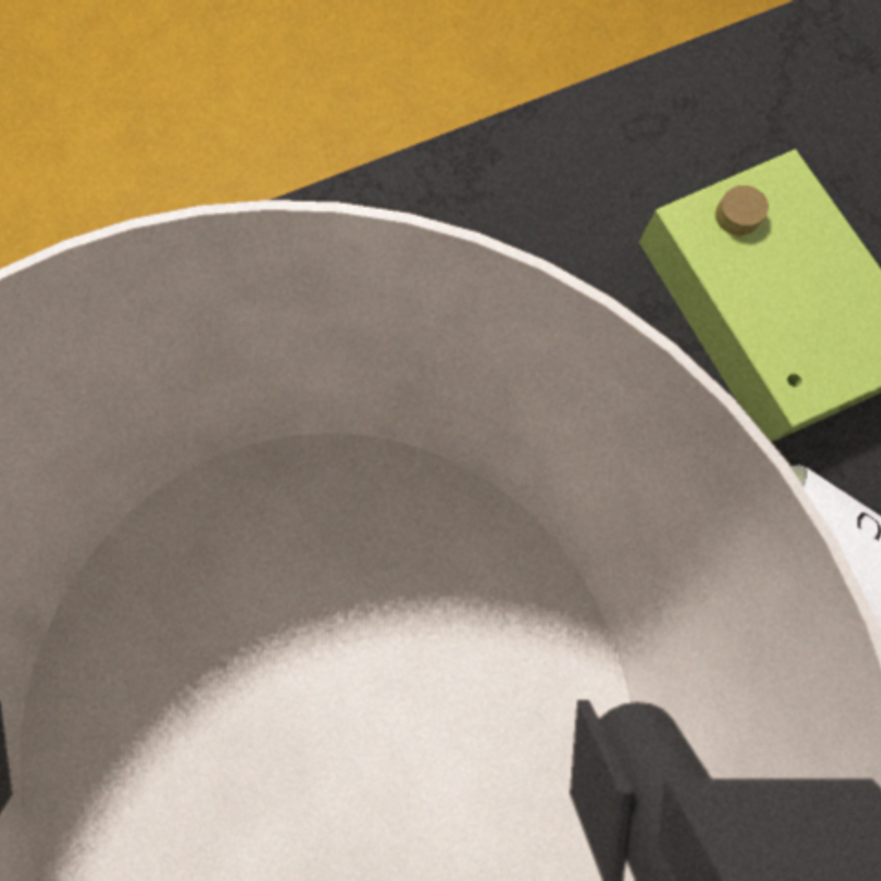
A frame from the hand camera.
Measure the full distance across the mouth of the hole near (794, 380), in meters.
0.005
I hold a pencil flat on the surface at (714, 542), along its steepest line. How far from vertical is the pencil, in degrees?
3
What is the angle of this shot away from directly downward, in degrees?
16
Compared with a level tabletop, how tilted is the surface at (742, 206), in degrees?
0
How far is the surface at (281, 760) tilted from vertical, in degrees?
90
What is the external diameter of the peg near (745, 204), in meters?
0.016
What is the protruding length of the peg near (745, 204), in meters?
0.007
